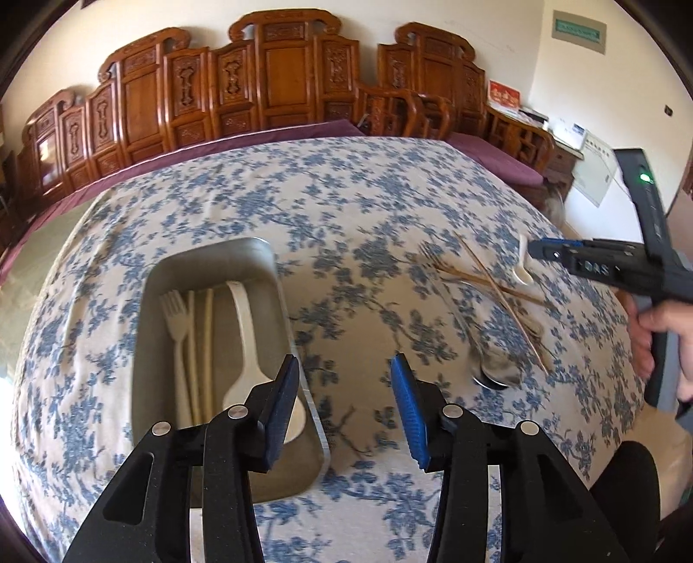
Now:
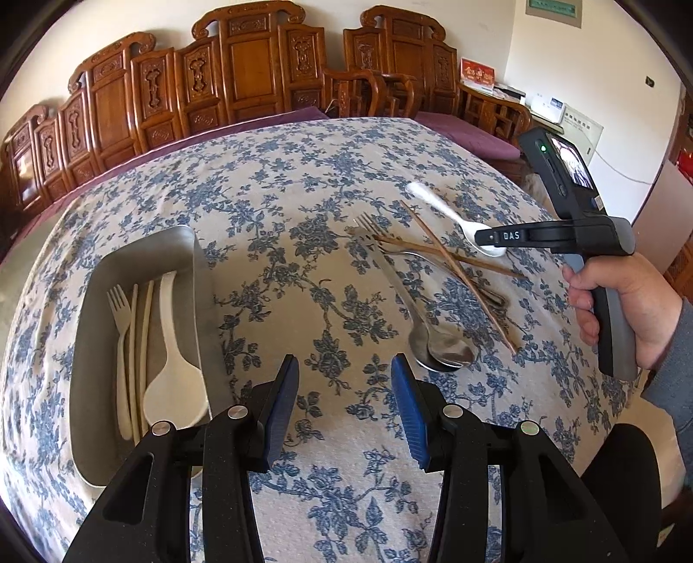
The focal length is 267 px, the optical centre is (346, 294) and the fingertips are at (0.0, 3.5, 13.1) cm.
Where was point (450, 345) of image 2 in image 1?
[505, 368]
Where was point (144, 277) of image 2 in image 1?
[200, 284]
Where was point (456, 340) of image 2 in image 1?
[508, 363]
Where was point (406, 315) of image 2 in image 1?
[463, 340]
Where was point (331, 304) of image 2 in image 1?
[399, 326]
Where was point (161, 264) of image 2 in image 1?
[224, 273]
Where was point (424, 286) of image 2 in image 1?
[475, 314]
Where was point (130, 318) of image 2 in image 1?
[187, 325]
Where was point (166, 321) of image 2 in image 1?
[246, 332]
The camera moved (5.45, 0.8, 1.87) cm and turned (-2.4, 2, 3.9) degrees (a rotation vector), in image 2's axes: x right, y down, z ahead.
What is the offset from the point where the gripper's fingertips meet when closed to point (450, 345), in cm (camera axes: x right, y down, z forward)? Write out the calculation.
In image 1: (505, 368)
Lens distortion: too large to triangulate
Depth ≈ 19.2 cm
Right of the camera ≈ 8.1 cm
Down from the camera ≈ 3.9 cm
Offset = (right, down, depth) - fingertips = (8.1, 3.9, 19.2) - (0.0, 3.5, 13.1) = (8.1, 0.4, 6.1) cm
Between the fingers? no
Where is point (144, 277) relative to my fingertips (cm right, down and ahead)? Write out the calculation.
In image 1: (200, 284)
Lens distortion: too large to triangulate
Depth ≈ 21.7 cm
Right of the camera ≈ -20.7 cm
Down from the camera ≈ -1.8 cm
Offset = (right, down, depth) - fingertips = (-20.7, -1.8, 21.7) - (0.0, 3.5, 13.1) = (-20.7, -5.3, 8.6) cm
Between the fingers? no
